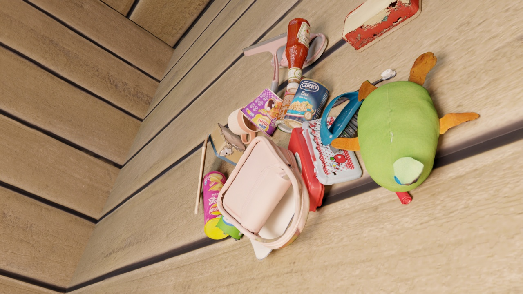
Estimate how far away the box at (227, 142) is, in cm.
116.2
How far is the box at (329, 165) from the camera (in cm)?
76.3
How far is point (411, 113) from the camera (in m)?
0.55
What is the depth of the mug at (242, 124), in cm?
112.8
